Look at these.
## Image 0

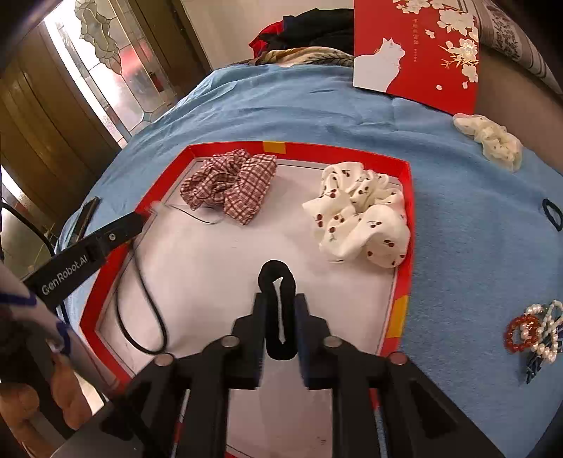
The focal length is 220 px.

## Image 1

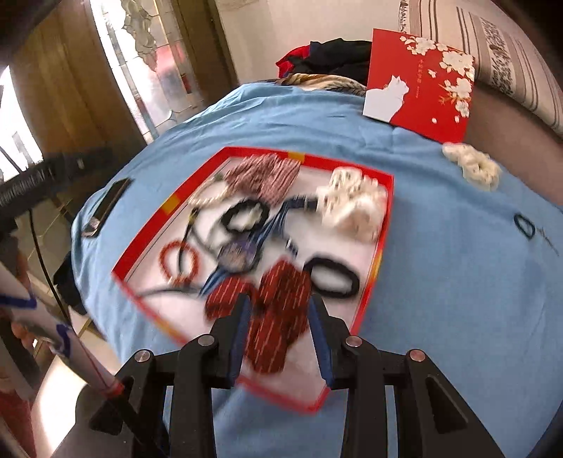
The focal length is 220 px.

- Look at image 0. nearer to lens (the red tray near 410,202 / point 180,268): red tray near 410,202
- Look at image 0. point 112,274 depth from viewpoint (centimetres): 18.5
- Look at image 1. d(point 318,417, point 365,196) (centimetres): 19.5
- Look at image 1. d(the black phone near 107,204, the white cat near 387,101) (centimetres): 62.8
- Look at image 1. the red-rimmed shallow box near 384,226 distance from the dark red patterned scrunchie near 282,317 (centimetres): 13.1
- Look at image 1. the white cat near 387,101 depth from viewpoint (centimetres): 34.5
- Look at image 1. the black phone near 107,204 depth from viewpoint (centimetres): 34.4
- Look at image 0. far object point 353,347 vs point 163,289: point 163,289
